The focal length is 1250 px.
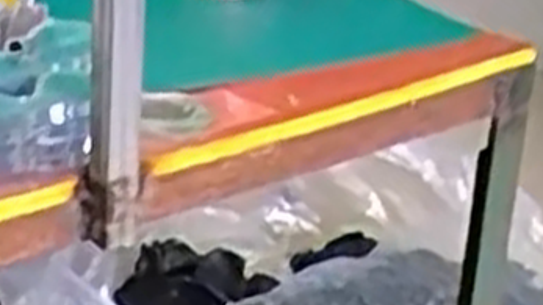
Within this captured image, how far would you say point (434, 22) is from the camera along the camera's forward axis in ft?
3.85

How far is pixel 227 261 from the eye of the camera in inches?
86.83

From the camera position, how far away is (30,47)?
89.9 centimetres

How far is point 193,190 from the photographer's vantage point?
0.89 metres

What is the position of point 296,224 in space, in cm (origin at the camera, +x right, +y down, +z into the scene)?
(4.6, 13.5, 237.0)

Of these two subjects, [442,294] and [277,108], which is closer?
[277,108]

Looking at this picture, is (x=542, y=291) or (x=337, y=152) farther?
(x=542, y=291)

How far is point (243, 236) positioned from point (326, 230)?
0.583ft

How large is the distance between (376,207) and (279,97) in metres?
1.38

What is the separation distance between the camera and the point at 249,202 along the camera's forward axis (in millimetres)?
2280

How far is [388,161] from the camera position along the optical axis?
2255 mm

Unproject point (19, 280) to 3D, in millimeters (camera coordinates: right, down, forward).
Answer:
(-369, 189, 1823)

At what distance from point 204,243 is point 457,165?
477mm

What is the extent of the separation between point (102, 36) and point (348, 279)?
4.477 feet

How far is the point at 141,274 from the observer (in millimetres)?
2018

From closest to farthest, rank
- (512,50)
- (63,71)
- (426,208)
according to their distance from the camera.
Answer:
(63,71) < (512,50) < (426,208)

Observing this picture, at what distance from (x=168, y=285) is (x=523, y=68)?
104.1cm

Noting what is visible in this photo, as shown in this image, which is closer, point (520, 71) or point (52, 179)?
point (52, 179)

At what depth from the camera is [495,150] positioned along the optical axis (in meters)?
1.16

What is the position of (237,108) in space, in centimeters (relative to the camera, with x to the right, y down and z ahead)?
(-2.8, -3.5, 101.5)

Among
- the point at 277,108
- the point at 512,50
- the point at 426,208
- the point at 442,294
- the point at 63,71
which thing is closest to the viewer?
the point at 63,71

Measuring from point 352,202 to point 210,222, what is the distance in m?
0.28

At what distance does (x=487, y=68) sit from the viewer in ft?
3.61
